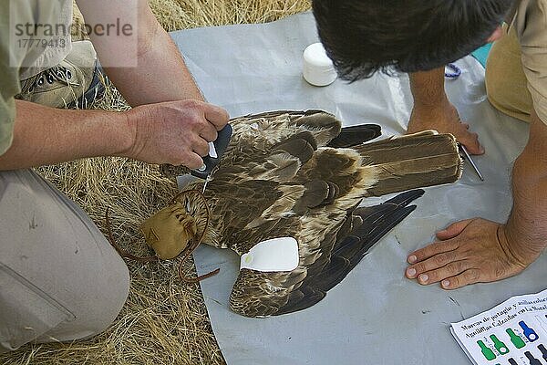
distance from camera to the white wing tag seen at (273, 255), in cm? It's 155.0 cm away.
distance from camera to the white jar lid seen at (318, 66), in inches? It's 69.8 in away.
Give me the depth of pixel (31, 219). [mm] The camera is 1378 mm from pixel (31, 219).
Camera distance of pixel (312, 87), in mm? Roughly 1811 mm from the viewpoint.
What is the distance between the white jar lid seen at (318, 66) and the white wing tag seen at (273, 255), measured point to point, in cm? Just about 37.4 cm.
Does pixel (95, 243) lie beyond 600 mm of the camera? Yes.
